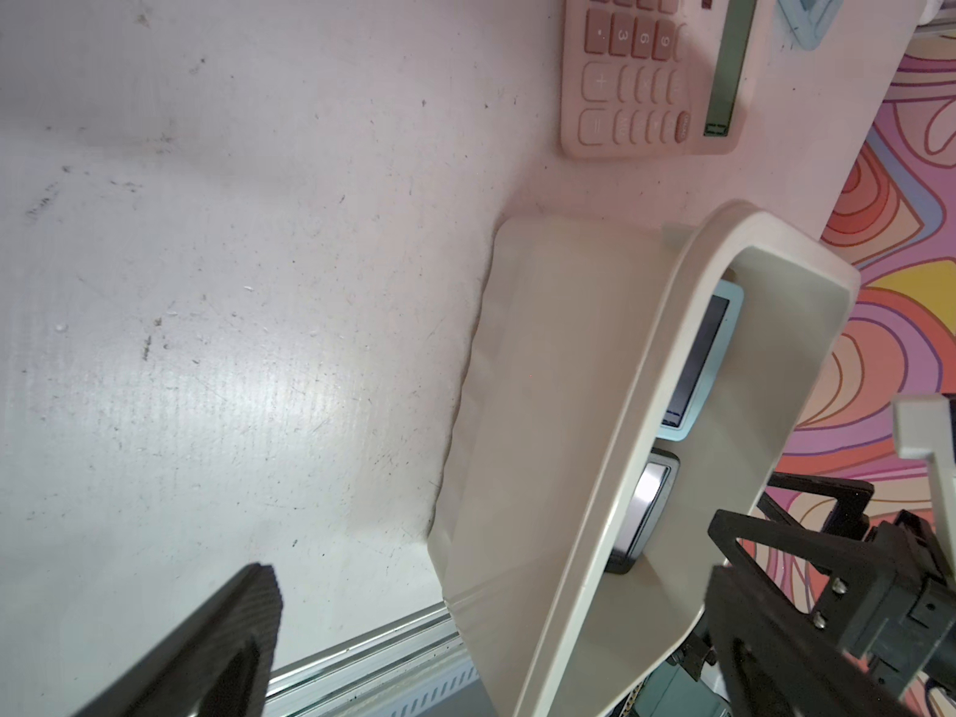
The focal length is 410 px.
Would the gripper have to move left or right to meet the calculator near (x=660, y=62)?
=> right
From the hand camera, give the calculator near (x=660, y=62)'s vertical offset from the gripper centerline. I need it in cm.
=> up: 12.7cm
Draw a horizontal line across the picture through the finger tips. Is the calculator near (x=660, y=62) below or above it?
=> above
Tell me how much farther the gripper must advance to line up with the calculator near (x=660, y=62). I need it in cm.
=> ~23.8cm
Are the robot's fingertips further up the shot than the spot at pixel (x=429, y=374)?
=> no
